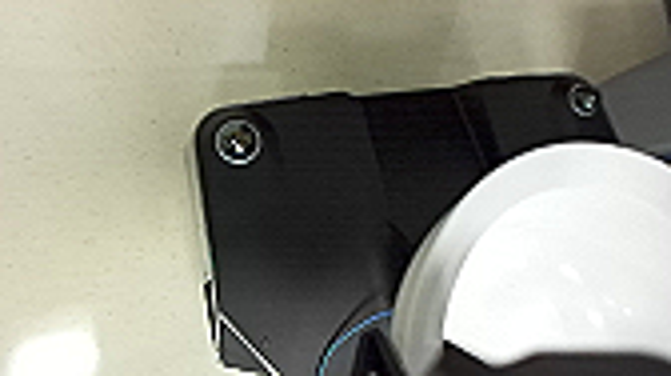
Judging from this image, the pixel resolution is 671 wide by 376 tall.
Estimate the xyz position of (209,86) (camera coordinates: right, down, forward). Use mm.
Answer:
(-258, -210, 744)

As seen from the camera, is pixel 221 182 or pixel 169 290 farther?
pixel 169 290

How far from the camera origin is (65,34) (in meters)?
0.702

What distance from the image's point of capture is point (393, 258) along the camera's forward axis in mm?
440

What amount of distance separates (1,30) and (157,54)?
276mm

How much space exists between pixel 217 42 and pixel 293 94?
0.189 m

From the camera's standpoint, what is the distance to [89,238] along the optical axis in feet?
2.187

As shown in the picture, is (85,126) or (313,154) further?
(85,126)

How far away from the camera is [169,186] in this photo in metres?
0.704

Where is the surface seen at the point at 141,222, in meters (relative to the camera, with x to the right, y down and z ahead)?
(-0.367, 0.064, 0.686)

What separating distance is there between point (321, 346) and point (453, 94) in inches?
16.85

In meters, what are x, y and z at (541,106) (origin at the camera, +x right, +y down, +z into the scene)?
(0.323, -0.129, 0.568)

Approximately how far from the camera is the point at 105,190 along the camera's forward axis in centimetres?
68.2

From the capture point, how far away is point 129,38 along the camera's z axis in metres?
0.723

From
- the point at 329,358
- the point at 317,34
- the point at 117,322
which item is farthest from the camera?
the point at 317,34

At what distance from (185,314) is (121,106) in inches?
16.51

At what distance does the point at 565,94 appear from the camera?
0.578 meters

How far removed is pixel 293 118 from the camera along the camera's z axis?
0.473 m

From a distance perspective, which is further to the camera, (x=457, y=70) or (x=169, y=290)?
(x=457, y=70)

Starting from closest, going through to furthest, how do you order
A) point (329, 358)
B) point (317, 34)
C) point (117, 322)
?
point (329, 358) → point (117, 322) → point (317, 34)

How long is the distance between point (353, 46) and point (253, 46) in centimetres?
22.5

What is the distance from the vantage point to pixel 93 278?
659 millimetres

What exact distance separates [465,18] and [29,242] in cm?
105.6
